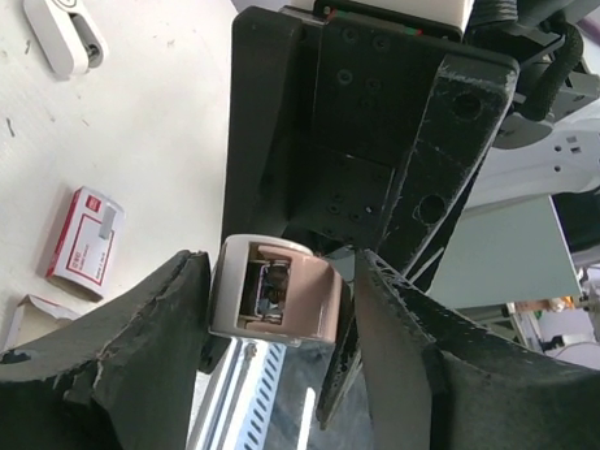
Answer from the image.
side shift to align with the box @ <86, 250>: 12 centimeters left
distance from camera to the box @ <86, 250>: 32 centimeters
